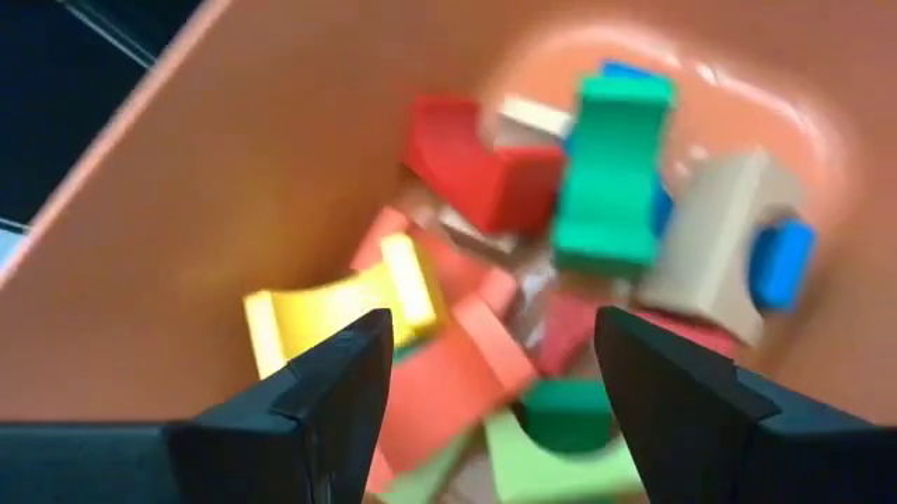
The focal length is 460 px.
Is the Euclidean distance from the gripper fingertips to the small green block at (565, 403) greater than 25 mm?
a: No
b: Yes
b: Yes
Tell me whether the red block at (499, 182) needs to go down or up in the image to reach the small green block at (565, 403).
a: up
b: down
b: down
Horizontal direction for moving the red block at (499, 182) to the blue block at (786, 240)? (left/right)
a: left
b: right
b: right
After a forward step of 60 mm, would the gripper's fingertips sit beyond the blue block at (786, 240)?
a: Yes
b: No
a: Yes
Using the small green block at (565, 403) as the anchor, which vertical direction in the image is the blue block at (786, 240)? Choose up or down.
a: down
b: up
b: up
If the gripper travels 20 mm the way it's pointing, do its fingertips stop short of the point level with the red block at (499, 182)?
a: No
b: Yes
b: Yes
